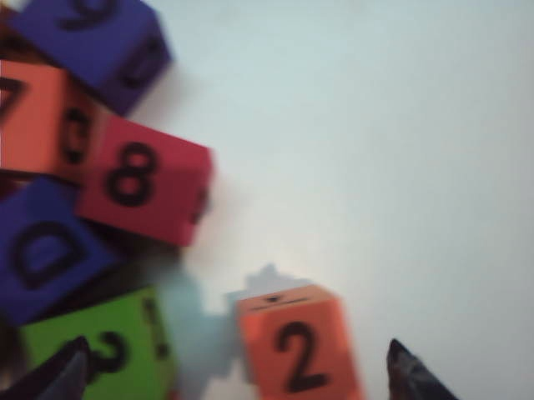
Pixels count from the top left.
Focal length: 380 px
Is the orange block at (294, 329) on the gripper's line, within 0.02 m?
No
Is the gripper going to be short of the green block at (123, 329) even after moving 0.03 m in the direction it points?
Yes
How far past the fingertips, in the pointing direction, is the orange block at (294, 329)?
Approx. 0.059 m
You're trying to reach the green block at (123, 329). Move left or right?
Left
